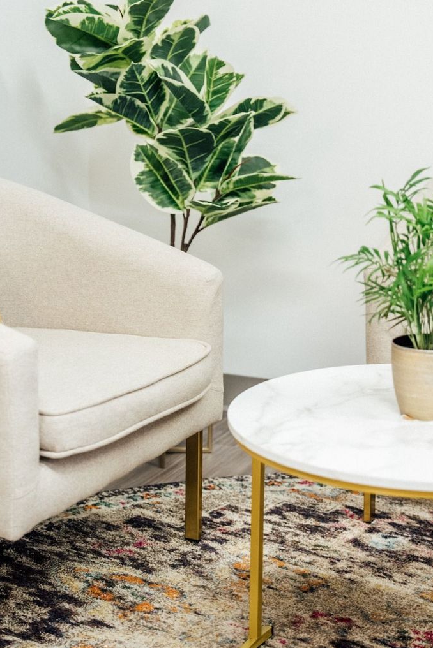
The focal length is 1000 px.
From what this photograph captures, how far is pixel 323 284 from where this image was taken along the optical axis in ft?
12.1

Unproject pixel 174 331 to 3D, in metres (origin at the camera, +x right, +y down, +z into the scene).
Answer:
(-0.10, 0.02, 2.28)

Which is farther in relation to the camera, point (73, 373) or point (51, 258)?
point (51, 258)

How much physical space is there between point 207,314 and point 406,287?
2.34 ft

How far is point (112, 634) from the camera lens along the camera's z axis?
1901mm

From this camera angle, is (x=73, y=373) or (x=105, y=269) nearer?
(x=73, y=373)

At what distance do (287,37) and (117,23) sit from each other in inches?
35.7

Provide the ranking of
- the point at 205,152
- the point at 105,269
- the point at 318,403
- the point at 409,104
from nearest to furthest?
the point at 318,403, the point at 105,269, the point at 205,152, the point at 409,104

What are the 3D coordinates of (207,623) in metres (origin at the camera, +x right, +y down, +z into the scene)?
(-0.02, 0.58, 1.95)

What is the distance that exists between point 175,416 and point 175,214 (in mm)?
1846

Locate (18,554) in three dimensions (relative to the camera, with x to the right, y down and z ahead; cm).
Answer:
(-45, 52, 225)

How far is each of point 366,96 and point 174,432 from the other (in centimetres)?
182

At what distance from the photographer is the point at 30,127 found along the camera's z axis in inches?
140

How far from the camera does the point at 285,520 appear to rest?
98.0 inches

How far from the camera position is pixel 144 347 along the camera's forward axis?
2.17 meters

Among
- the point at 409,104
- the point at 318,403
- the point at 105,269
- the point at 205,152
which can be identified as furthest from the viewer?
the point at 409,104

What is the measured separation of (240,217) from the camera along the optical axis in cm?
377

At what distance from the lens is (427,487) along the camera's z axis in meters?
1.37

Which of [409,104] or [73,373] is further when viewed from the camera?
[409,104]

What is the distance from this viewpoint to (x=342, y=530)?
243 centimetres

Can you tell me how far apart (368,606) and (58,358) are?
80 centimetres

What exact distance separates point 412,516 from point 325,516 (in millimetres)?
222

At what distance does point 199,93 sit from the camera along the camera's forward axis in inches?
115
